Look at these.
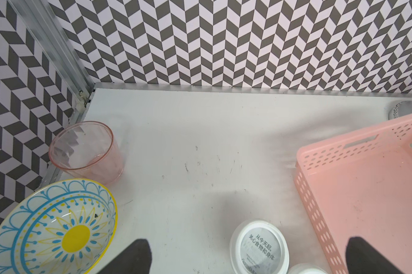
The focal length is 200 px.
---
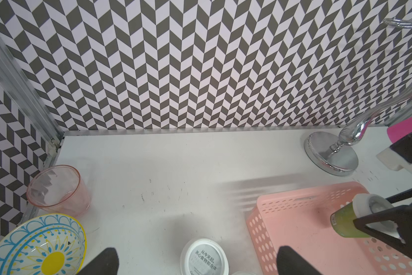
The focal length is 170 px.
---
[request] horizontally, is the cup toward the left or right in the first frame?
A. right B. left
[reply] B
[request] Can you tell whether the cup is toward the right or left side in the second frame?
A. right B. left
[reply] B
